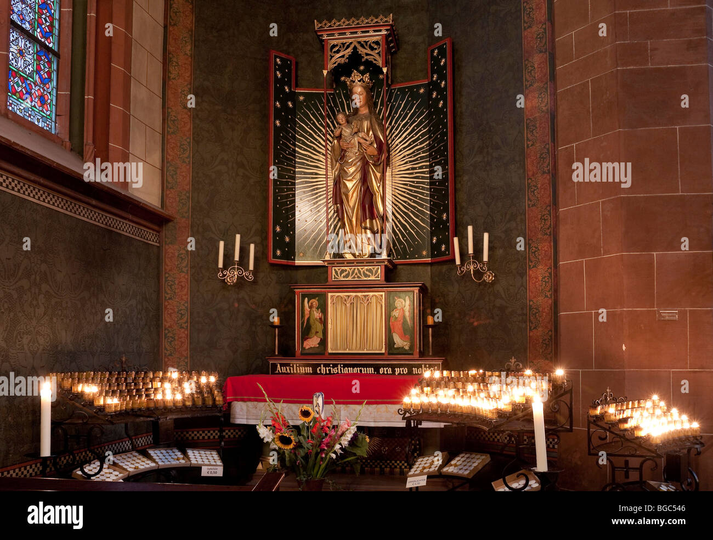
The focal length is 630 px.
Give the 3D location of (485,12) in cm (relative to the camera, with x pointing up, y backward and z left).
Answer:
(395, -960, -197)

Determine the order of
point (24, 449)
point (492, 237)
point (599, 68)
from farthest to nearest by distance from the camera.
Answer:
point (492, 237) > point (599, 68) > point (24, 449)

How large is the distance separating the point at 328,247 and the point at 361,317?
1.47 metres

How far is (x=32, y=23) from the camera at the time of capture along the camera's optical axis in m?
7.39

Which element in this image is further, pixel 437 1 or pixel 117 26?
pixel 437 1

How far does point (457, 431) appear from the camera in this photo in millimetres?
7145

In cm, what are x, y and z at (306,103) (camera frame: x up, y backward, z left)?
(283, -1062, 85)

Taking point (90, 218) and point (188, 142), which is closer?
point (90, 218)

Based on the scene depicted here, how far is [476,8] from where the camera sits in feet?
32.0

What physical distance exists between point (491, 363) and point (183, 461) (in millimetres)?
4443

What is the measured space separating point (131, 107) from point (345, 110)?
3.52 metres

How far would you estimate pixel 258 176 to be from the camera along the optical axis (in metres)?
10.2

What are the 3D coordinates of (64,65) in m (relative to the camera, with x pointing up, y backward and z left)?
(2.62, -7.99, 3.72)

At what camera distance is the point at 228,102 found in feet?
33.1

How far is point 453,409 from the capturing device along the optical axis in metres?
5.52

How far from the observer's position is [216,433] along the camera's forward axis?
29.8 feet

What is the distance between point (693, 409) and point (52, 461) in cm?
635

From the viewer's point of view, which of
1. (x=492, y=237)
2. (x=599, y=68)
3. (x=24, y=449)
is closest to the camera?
(x=24, y=449)

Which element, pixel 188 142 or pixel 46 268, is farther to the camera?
pixel 188 142

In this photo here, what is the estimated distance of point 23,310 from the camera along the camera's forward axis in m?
6.20

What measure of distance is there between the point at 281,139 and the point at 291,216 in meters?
1.30

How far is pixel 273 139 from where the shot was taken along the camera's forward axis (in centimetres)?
1026

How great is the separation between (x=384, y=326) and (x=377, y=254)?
127cm
